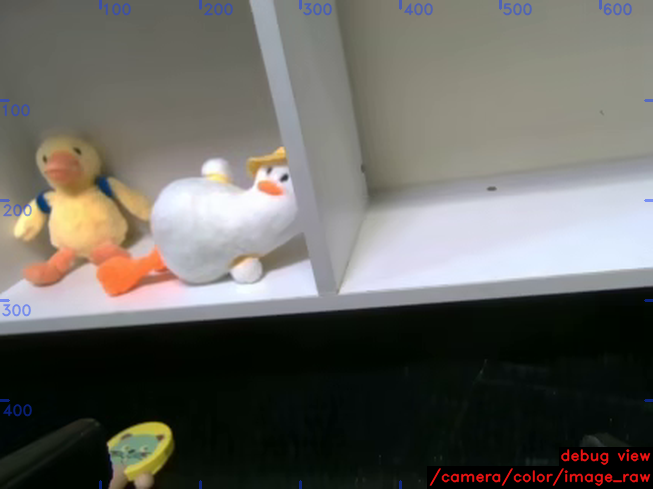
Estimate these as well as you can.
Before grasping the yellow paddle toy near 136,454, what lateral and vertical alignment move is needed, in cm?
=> 14.4 cm left and 18.7 cm down.
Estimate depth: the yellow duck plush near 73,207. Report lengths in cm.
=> 43.7 cm or so.
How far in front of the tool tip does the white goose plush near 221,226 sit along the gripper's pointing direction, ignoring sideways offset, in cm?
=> Around 24.2 cm forward.
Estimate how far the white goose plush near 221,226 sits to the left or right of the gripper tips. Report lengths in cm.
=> Estimate: 9.1 cm left.
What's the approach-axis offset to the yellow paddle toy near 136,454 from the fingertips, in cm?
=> Approximately 16.2 cm.
